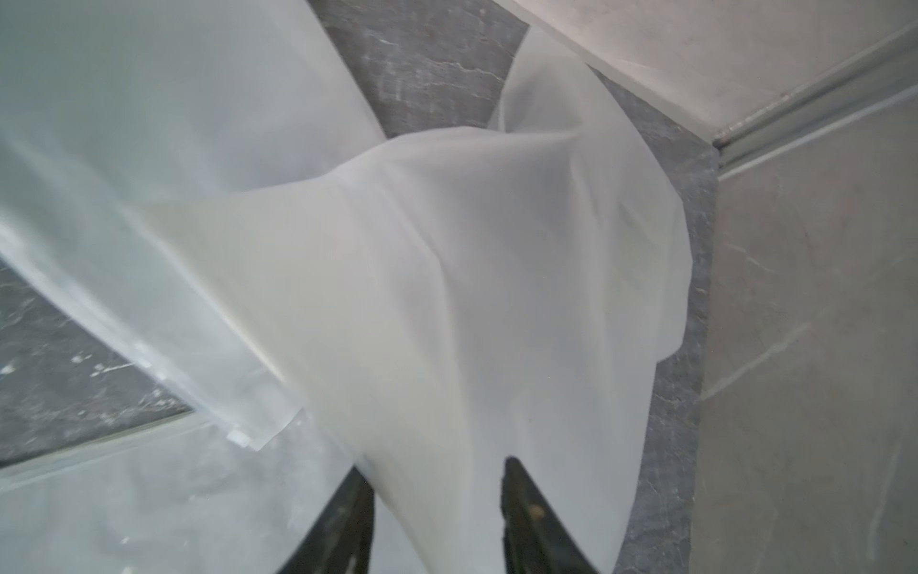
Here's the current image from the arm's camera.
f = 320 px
<question>What offset, measured in the gripper's frame, separates the fingertips from the frosted bag at (244, 96) in meters?</question>
<answer>left by 0.099 meters, up by 0.096 meters, forward by 0.117 meters</answer>
